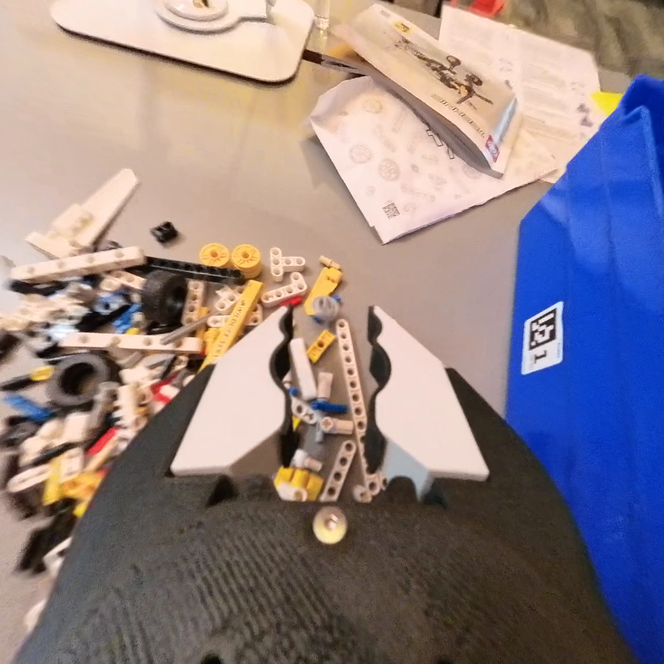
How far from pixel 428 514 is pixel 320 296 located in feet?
0.48

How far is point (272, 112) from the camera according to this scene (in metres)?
0.26

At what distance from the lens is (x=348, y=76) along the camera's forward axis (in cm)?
29.4

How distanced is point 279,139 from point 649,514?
313mm

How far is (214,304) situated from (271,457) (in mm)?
137

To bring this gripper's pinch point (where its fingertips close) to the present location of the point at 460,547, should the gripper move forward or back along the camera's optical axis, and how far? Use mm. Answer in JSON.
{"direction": "back", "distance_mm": 106}

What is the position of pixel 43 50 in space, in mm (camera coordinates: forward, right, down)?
(242, -251, -245)

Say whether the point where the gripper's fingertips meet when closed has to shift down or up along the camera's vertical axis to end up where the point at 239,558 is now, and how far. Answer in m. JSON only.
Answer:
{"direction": "down", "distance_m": 0.051}

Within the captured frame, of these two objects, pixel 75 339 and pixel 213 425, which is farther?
pixel 75 339

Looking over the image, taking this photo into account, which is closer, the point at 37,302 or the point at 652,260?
the point at 652,260

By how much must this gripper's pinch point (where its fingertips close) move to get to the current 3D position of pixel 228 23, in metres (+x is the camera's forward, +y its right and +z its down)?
(0.128, -0.104, -0.296)

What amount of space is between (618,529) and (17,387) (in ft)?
0.90

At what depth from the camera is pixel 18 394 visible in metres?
0.15

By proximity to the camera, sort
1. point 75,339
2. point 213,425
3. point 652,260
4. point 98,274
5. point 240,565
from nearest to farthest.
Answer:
point 240,565
point 213,425
point 652,260
point 75,339
point 98,274

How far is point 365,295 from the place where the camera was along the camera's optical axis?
0.20 metres

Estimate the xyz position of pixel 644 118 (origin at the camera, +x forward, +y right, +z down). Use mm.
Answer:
(143, 161, -110)

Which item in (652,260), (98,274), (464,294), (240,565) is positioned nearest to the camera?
(240,565)

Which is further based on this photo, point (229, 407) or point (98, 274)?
point (98, 274)

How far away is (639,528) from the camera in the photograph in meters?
0.09

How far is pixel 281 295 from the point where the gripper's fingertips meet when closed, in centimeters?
4.8

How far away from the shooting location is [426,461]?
0.06 m

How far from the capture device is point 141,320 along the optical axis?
162 millimetres

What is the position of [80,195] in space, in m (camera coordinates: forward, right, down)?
(0.197, -0.178, -0.097)

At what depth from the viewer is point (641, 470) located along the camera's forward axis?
95 millimetres

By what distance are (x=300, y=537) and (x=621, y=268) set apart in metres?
0.17

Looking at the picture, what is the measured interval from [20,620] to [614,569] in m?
0.23

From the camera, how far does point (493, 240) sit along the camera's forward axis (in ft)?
0.78
